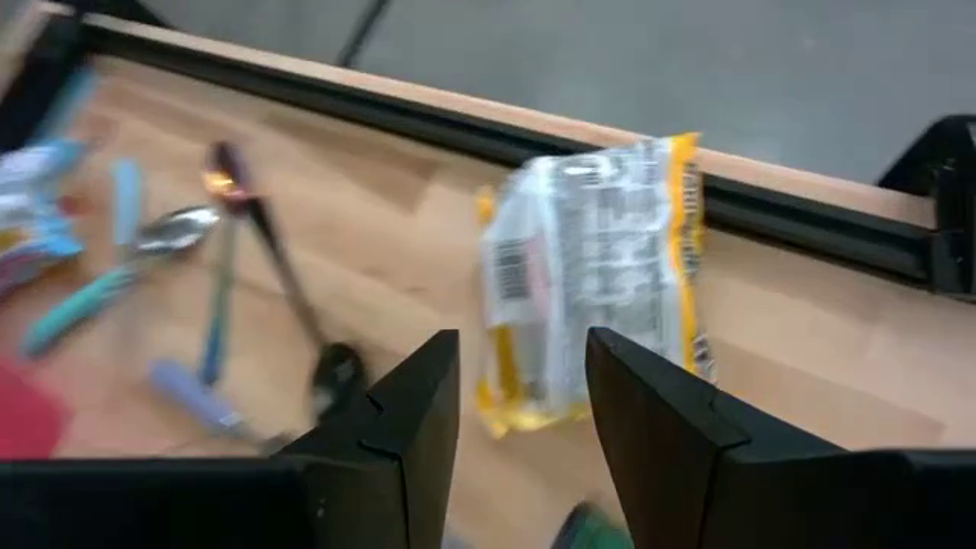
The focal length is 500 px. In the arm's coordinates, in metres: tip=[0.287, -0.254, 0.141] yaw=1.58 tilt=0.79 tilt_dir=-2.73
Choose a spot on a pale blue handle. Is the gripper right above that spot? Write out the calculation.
Pale blue handle: pixel (89, 299)
Going straight down, the gripper lands at: (620, 410)
Error right in the image ≈ -0.392 m
Error up in the image ≈ 0.091 m
Image right, in the arm's axes = (cos(yaw), sin(yaw)) = (cos(1.58), sin(1.58)) = (-0.009, 1.000)
Image up, in the arm's axes = (-sin(yaw), cos(yaw)) = (-1.000, -0.009)
Move = error right · image right + error up · image up = -0.392 · (-0.009, 1.000) + 0.091 · (-1.000, -0.009) = (-0.087, -0.393) m
Goal = tip + move = (0.287, -0.254) + (-0.087, -0.393) = (0.200, -0.647) m
Distance to move = √((-0.087)² + (-0.393)²) = 0.403 m
Lined up (within 0.02 m)? 0.403 ≥ 0.02, so no
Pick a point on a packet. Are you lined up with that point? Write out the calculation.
Packet: pixel (590, 220)
Going straight down, the gripper lands at: (620, 410)
Error right in the image ≈ 0.001 m
Error up in the image ≈ 0.079 m
Image right, in the arm's axes = (cos(yaw), sin(yaw)) = (cos(1.58), sin(1.58)) = (-0.009, 1.000)
Image up, in the arm's axes = (-sin(yaw), cos(yaw)) = (-1.000, -0.009)
Move = error right · image right + error up · image up = 0.001 · (-0.009, 1.000) + 0.079 · (-1.000, -0.009) = (-0.079, 0.000) m
Goal = tip + move = (0.287, -0.254) + (-0.079, 0.000) = (0.208, -0.254) m
Distance to move = √((-0.079)² + 0.000²) = 0.079 m
Lined up (within 0.02 m)? 0.079 ≥ 0.02, so no
